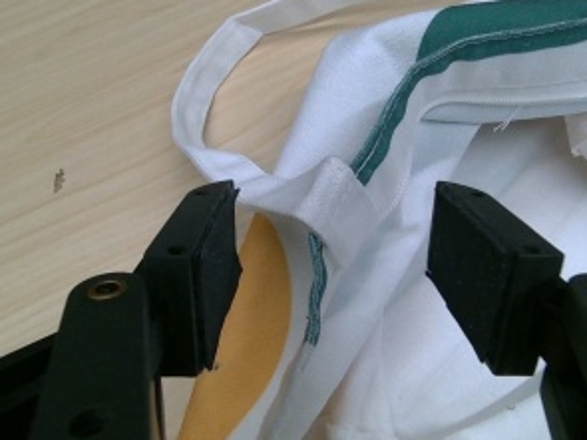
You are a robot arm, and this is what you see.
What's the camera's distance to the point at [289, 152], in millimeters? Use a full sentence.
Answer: The camera sees the point at [289, 152] at a depth of 180 millimeters.
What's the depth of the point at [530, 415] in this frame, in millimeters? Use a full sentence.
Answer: The distance between the lens and the point at [530, 415] is 175 millimeters.
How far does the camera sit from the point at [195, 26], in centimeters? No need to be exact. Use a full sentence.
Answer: In this image, the depth of the point at [195, 26] is roughly 31 centimeters.
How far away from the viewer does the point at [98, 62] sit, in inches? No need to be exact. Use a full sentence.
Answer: The point at [98, 62] appears at a camera distance of 12 inches.
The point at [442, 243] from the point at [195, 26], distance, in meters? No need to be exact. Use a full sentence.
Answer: The estimated distance from the point at [195, 26] to the point at [442, 243] is 0.27 meters.
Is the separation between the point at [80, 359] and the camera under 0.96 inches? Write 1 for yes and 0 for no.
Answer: 0
